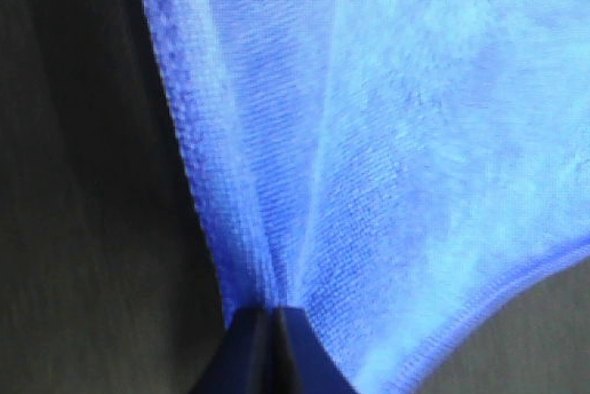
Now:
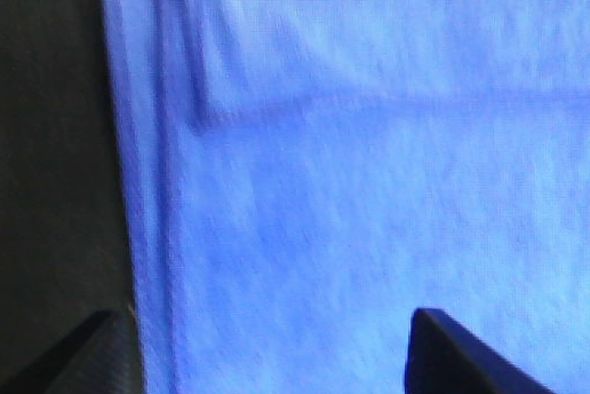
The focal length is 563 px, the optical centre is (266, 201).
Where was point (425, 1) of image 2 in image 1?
out of view
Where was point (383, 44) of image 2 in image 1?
out of view
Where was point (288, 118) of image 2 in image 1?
out of view
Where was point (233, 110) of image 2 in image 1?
out of view
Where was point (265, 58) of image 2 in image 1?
out of view
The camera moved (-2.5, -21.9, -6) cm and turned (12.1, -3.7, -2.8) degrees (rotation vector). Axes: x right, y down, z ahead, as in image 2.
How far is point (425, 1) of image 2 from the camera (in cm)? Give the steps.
In image 1: out of view, so can't triangulate
Depth ≈ 21.2 cm
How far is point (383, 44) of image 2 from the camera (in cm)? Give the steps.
In image 1: out of view, so can't triangulate
Depth ≈ 20.5 cm
